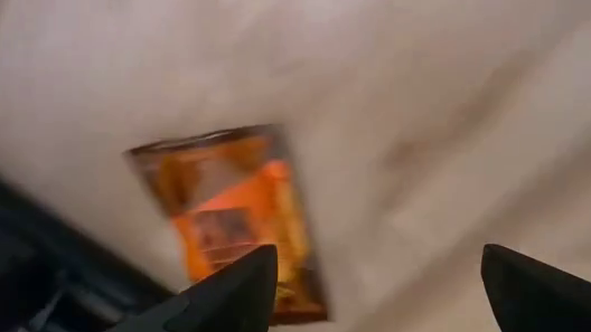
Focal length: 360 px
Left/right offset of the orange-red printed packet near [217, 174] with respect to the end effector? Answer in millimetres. left by 72 mm
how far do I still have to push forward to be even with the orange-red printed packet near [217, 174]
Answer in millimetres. 73 mm
